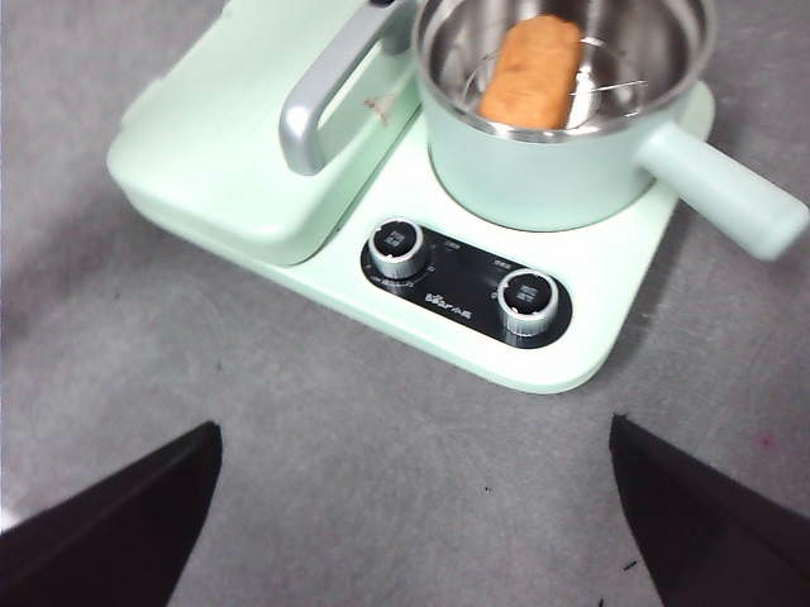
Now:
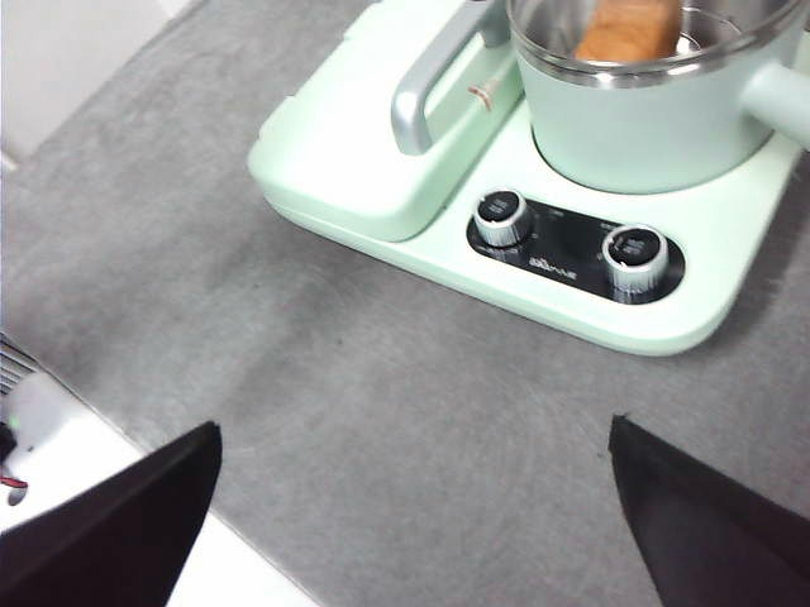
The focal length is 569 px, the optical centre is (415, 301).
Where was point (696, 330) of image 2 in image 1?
[580, 376]
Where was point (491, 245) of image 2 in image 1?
[386, 277]
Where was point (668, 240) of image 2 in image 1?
[559, 287]
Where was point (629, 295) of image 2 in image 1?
[520, 338]
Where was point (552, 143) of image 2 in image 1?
[452, 174]
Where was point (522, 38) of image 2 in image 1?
[424, 70]
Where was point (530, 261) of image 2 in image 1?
[427, 297]
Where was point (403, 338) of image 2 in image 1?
[290, 362]
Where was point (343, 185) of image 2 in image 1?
[223, 200]
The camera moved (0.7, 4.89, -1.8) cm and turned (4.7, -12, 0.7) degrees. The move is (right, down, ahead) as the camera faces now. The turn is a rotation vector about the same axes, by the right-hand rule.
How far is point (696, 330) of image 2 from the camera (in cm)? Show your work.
Same point in image 1: (580, 376)
Lens distortion: small
Corrected for the turn = (580, 376) rotated by (-4.7, 12, -0.7) degrees = (725, 430)
Parallax in y = 430 - 330 = 100 px
Pixels from centre = 430 - 301 = 129 px
Depth = (focal length × move down - pixels from centre × move ahead) / parallax = (569 × 4.89 - 129 × (-1.8)) / 100 = (2782.41 - (-232.2)) / 100 = 3014.61 / 100 = 30.1 cm
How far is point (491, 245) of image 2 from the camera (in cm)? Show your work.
Same point in image 1: (386, 277)
Lens distortion: small
Corrected for the turn = (386, 277) rotated by (-4.7, 12, -0.7) degrees = (506, 323)
Parallax in y = 323 - 245 = 78 px
Pixels from centre = 323 - 301 = 22 px
Depth = (focal length × move down - pixels from centre × move ahead) / parallax = (569 × 4.89 - 22 × (-1.8)) / 78 = (2782.41 - (-39.6)) / 78 = 2822.01 / 78 = 36.2 cm
